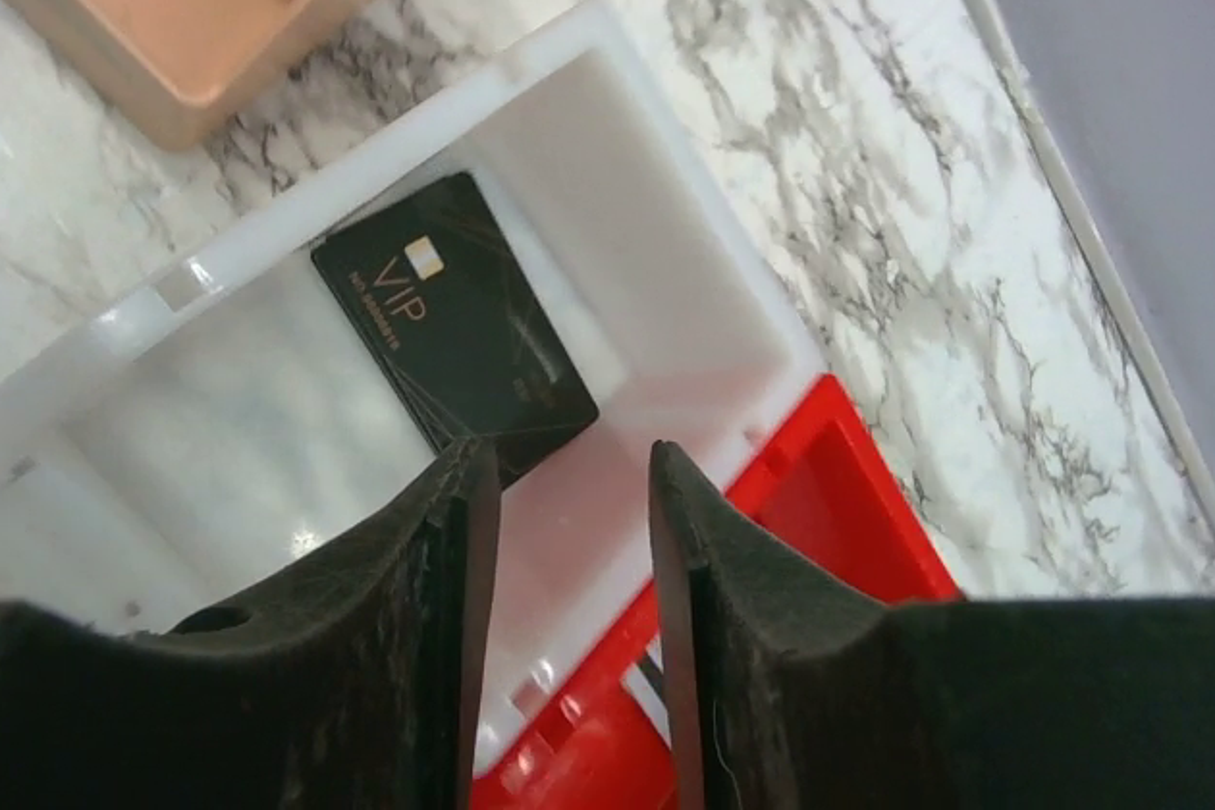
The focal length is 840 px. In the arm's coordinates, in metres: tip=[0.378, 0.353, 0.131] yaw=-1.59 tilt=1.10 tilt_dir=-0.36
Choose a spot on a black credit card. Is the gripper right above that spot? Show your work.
Black credit card: at (454, 328)
Going straight down, the gripper lands at: (367, 457)
Error right in the picture ≈ 0.024 m
Error up in the picture ≈ 0.039 m
Picture right, in the arm's axes = (cos(yaw), sin(yaw)) = (cos(-1.59), sin(-1.59)) = (-0.019, -1.000)
Picture up, in the arm's axes = (-sin(yaw), cos(yaw)) = (1.000, -0.019)
Move = error right × picture right + error up × picture up = 0.024 × (-0.019, -1.000) + 0.039 × (1.000, -0.019) = (0.039, -0.025) m
Goal = tip + move = (0.378, 0.353) + (0.039, -0.025) = (0.417, 0.328) m
Length of the move = √(0.039² + (-0.025)²) = 0.046 m
Lined up (within 0.02 m)? 0.046 ≥ 0.02, so no
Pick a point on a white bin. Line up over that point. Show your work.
White bin: at (685, 272)
Going straight down, the gripper lands at: (367, 457)
Error right in the picture ≈ 0.071 m
Error up in the picture ≈ 0.052 m
Picture right, in the arm's axes = (cos(yaw), sin(yaw)) = (cos(-1.59), sin(-1.59)) = (-0.019, -1.000)
Picture up, in the arm's axes = (-sin(yaw), cos(yaw)) = (1.000, -0.019)
Move = error right × picture right + error up × picture up = 0.071 × (-0.019, -1.000) + 0.052 × (1.000, -0.019) = (0.051, -0.072) m
Goal = tip + move = (0.378, 0.353) + (0.051, -0.072) = (0.429, 0.281) m
Length of the move = √(0.051² + (-0.072)²) = 0.088 m
Already lined up (within 0.02 m)? 0.088 ≥ 0.02, so no
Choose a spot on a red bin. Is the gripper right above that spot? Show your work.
Red bin: at (859, 504)
Going straight down, the gripper lands at: (367, 457)
Error right in the picture ≈ 0.129 m
Error up in the picture ≈ -0.015 m
Picture right, in the arm's axes = (cos(yaw), sin(yaw)) = (cos(-1.59), sin(-1.59)) = (-0.019, -1.000)
Picture up, in the arm's axes = (-sin(yaw), cos(yaw)) = (1.000, -0.019)
Move = error right × picture right + error up × picture up = 0.129 × (-0.019, -1.000) + (-0.015) × (1.000, -0.019) = (-0.017, -0.129) m
Goal = tip + move = (0.378, 0.353) + (-0.017, -0.129) = (0.361, 0.224) m
Length of the move = √((-0.017)² + (-0.129)²) = 0.130 m
Lined up (within 0.02 m)? 0.130 ≥ 0.02, so no
